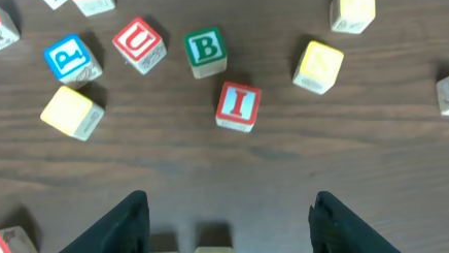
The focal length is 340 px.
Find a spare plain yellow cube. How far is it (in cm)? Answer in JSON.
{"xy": [318, 65], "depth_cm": 27.0}
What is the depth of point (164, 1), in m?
0.32
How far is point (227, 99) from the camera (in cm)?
26.2
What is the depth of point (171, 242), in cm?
26.1
